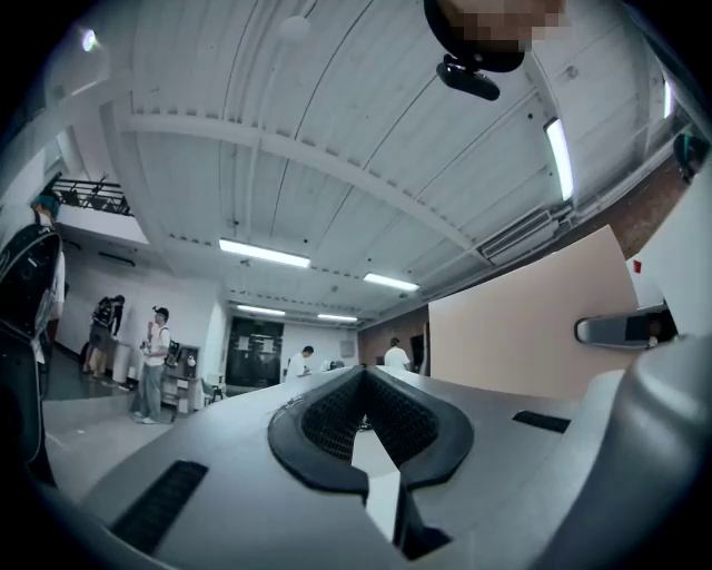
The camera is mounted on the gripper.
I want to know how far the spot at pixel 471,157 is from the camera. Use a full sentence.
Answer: Seen from the camera, the spot at pixel 471,157 lies at a depth of 1.38 m.
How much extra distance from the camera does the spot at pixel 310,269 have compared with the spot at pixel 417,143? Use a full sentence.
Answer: The offset in depth of the spot at pixel 310,269 relative to the spot at pixel 417,143 is 1.89 m.
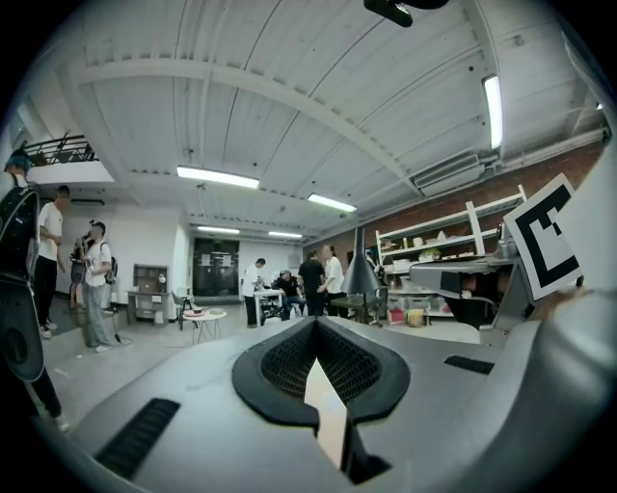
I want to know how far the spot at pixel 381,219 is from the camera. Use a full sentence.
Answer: Seen from the camera, the spot at pixel 381,219 lies at a depth of 4.04 m.
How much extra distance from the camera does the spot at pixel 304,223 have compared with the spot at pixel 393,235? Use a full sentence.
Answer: The offset in depth of the spot at pixel 304,223 relative to the spot at pixel 393,235 is 2.02 m.
